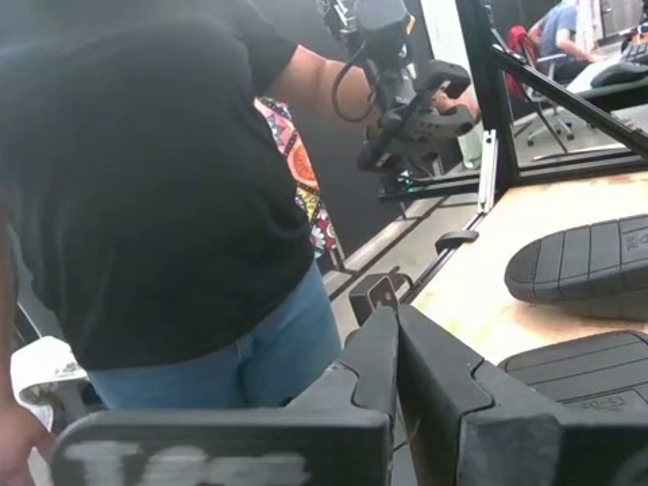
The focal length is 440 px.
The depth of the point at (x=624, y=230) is 14.4 inches.
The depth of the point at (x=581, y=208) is 22.8 inches.
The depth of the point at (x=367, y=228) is 120.5 inches.
